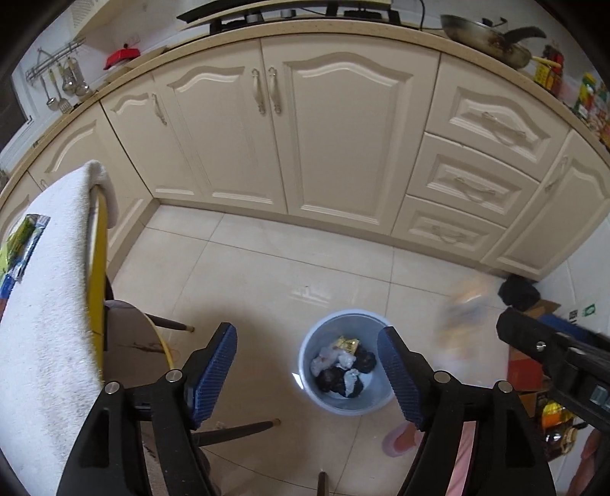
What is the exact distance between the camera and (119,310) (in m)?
0.344

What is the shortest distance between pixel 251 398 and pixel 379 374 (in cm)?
40.6

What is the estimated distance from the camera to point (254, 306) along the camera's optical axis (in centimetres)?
83.2

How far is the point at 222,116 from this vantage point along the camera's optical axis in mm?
577

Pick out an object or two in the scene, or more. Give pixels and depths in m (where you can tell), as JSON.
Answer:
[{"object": "tiled floor", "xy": [267, 275], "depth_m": 0.892}, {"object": "white towel", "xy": [46, 305]}, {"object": "yellow-edged worktop", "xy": [97, 267]}, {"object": "pale blue bin", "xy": [309, 385], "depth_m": 0.476}, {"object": "yellow wrapper", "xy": [345, 345], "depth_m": 0.639}]

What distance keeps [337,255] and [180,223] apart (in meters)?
0.773

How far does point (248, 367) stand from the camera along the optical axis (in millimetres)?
728

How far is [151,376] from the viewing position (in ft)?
0.966

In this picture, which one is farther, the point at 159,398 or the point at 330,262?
the point at 330,262

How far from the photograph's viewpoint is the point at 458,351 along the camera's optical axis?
70.4 cm

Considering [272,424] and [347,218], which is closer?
[272,424]

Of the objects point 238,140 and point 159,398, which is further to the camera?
point 238,140

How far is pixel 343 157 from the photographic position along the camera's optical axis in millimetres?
617

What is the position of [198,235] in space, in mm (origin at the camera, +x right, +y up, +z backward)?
(-485, 157, -1003)

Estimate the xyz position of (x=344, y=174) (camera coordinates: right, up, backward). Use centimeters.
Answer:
(11.7, 28.7, -67.2)

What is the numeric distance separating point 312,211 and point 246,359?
575 millimetres

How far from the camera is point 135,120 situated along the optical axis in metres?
0.608

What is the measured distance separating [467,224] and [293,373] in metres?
0.754
